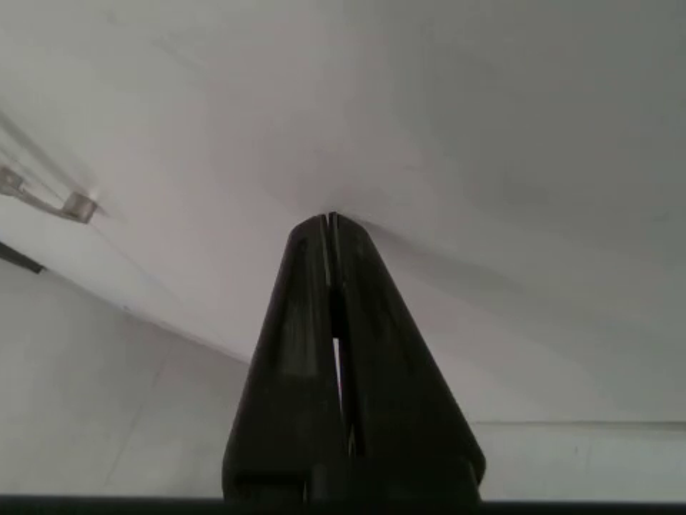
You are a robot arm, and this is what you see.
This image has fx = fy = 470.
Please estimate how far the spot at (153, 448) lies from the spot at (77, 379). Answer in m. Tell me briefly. Roughly 0.219 m in a straight line.
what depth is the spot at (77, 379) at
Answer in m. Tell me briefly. Somewhere near 0.920 m.
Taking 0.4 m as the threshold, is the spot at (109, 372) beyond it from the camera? yes
